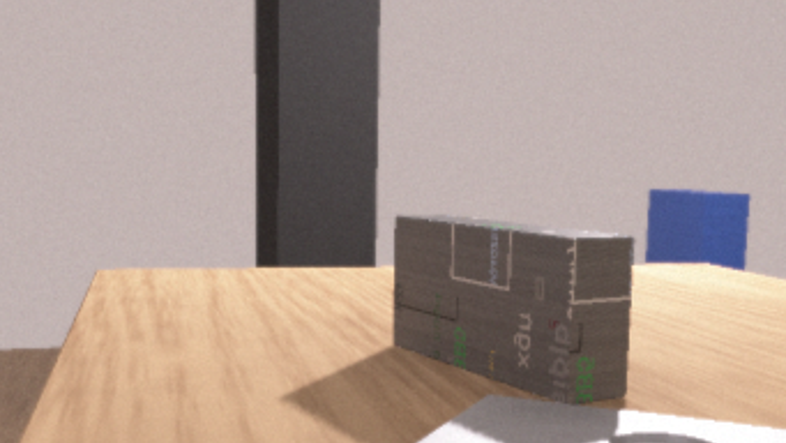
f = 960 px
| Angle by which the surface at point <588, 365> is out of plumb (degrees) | 0 deg |
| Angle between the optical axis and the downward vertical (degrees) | 86 deg |
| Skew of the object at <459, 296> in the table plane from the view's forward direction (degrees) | 30 deg |
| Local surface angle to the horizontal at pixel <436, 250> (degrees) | 90 deg |
